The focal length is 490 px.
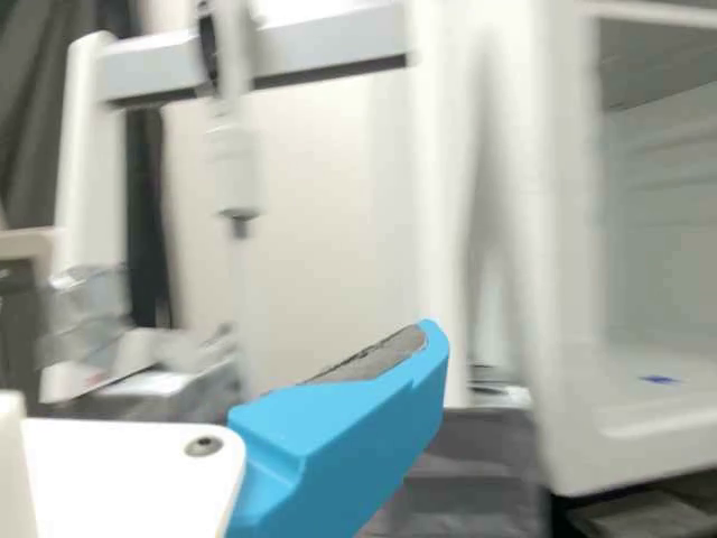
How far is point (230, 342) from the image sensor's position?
0.436 m

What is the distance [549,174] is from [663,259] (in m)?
0.366

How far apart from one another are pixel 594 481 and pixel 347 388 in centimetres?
29.7

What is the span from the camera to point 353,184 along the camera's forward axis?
1064 mm

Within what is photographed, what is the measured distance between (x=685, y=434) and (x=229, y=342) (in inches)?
13.99

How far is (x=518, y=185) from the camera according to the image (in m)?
0.330

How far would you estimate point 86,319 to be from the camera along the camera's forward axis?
0.340 metres

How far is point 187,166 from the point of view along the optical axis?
1.180m

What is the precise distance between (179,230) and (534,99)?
1.051 metres

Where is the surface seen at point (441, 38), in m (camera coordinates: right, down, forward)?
(0.047, -0.137, 0.293)

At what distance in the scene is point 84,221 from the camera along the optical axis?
348 mm

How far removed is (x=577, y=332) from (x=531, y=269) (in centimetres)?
4.7

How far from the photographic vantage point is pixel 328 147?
1072mm

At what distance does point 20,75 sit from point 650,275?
3.732ft

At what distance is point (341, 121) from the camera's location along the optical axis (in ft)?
3.481

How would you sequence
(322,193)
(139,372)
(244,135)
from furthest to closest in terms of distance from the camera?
(322,193) > (139,372) > (244,135)

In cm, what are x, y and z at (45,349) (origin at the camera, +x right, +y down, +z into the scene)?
(-22.1, 5.6, 34.4)

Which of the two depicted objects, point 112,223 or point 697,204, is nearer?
point 112,223

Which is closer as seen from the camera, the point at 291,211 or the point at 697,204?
the point at 697,204

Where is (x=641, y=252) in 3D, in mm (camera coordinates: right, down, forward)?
(341, -20, 605)

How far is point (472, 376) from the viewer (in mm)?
338

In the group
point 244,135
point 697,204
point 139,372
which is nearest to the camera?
point 244,135
